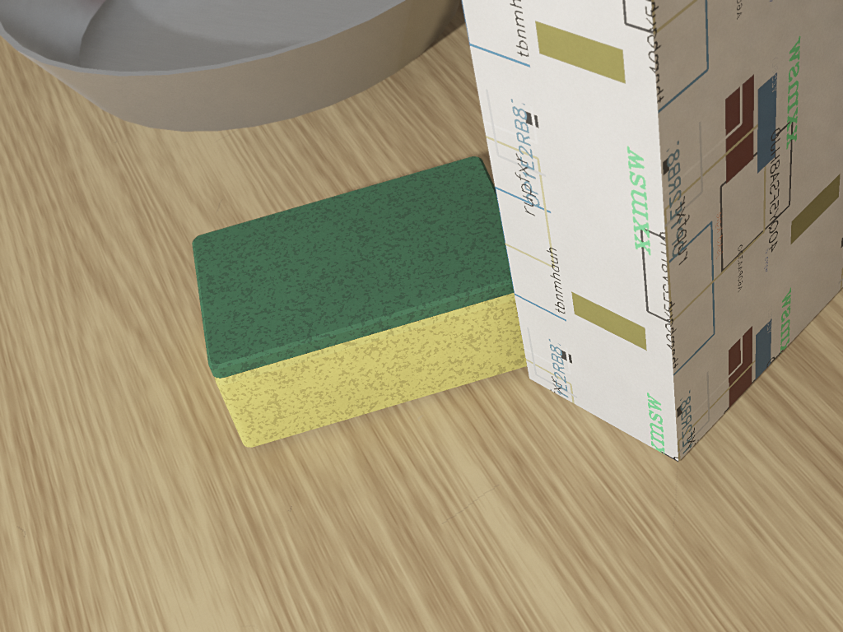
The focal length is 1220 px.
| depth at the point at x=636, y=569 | 13.1 inches. |
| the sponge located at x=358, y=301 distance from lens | 14.6 inches. |
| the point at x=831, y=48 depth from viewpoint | 12.5 inches. |
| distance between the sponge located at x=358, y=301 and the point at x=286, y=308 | 0.9 inches. |
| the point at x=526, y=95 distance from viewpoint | 11.8 inches. |
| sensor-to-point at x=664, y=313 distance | 12.4 inches. |
